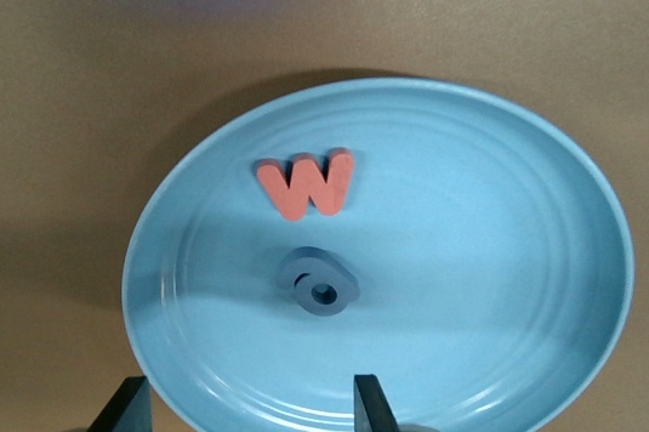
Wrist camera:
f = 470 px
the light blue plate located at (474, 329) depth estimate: 21.2 centimetres
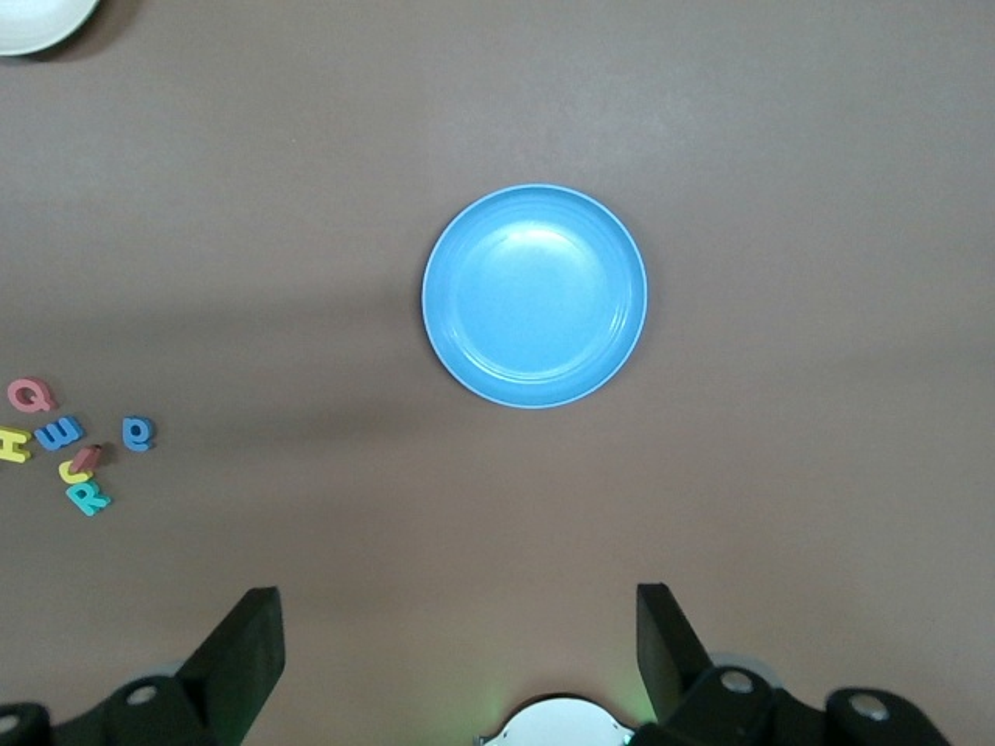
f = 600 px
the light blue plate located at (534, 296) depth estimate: 54.7 centimetres
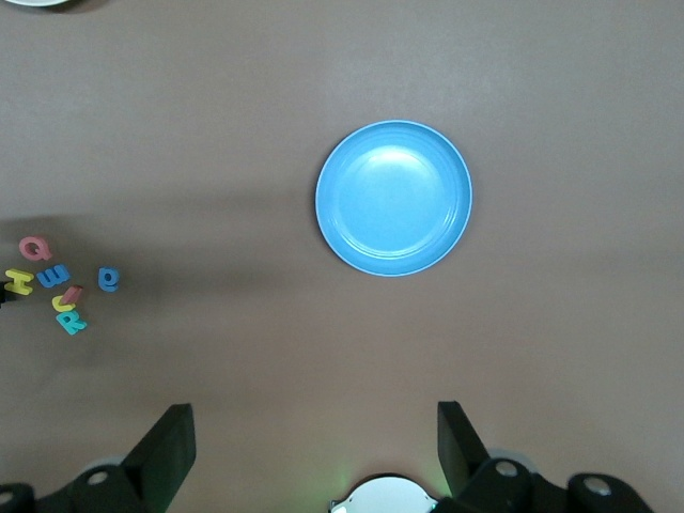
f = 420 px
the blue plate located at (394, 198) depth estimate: 53.9 centimetres
